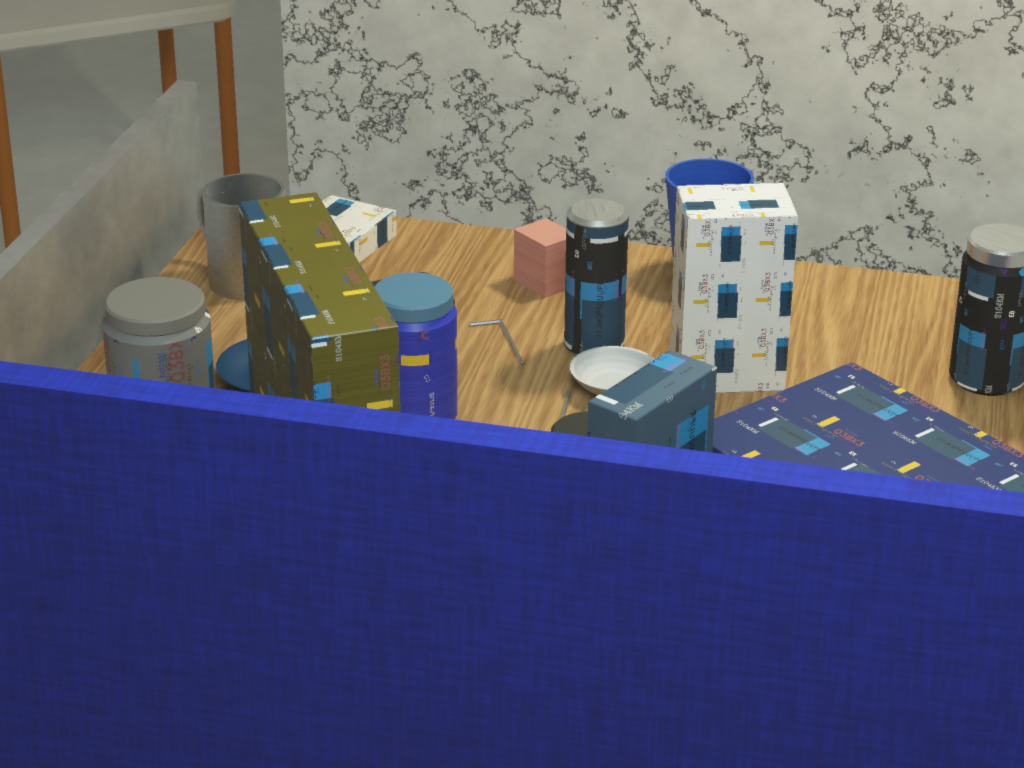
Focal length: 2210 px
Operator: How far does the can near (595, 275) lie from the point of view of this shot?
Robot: about 1.9 metres
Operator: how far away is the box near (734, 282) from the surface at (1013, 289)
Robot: about 0.2 metres
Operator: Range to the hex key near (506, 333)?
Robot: about 2.0 metres
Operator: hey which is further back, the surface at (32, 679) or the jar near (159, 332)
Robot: the jar near (159, 332)
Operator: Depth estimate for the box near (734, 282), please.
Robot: about 1.8 metres
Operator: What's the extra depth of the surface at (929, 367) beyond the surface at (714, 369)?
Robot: about 0.4 metres
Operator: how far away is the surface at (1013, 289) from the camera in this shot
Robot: about 1.8 metres
